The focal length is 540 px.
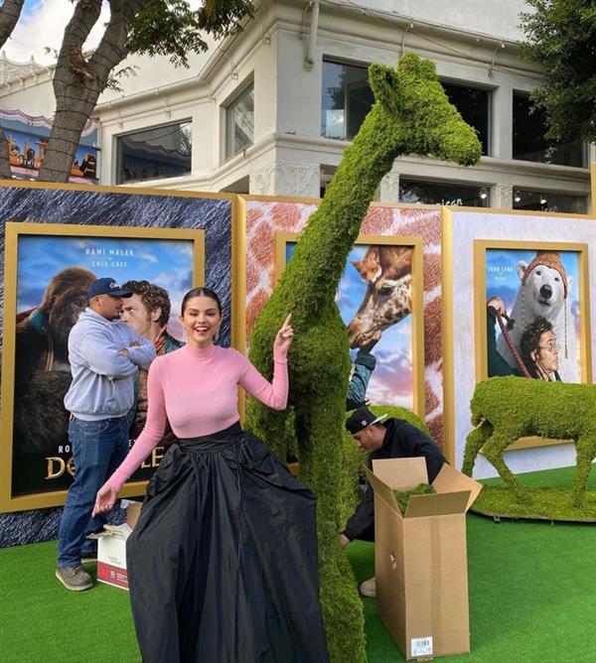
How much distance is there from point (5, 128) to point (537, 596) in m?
12.6

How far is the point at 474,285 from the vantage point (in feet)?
15.5

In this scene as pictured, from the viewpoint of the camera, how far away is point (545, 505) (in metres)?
3.90

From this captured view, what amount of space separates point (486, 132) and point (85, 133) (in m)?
8.42

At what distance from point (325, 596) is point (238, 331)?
2.22 metres

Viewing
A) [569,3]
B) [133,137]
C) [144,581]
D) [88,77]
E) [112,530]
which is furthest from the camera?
[133,137]

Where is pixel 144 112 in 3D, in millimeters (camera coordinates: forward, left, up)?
(11617, 3309, 4722)

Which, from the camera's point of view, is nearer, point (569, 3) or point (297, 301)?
point (297, 301)

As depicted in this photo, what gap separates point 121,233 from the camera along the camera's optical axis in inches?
144

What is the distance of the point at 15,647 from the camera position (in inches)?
94.5

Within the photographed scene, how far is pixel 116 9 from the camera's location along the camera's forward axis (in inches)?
220

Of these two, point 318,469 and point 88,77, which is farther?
point 88,77

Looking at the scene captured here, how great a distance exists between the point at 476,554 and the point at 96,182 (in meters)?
11.9

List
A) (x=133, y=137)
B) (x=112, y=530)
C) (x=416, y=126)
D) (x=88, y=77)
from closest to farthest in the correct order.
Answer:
(x=416, y=126) < (x=112, y=530) < (x=88, y=77) < (x=133, y=137)

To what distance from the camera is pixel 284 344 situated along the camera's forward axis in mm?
2027

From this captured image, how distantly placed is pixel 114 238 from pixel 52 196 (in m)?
0.47

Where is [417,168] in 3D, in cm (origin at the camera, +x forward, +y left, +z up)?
(911, -202, 276)

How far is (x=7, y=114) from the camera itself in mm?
11305

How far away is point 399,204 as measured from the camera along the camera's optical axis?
443 centimetres

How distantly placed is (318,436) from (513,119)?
381 inches

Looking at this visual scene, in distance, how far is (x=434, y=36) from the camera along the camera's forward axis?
9.09 meters

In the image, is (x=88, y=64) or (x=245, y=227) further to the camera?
(x=88, y=64)

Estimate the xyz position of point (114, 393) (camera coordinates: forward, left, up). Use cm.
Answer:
(311, 106, -36)
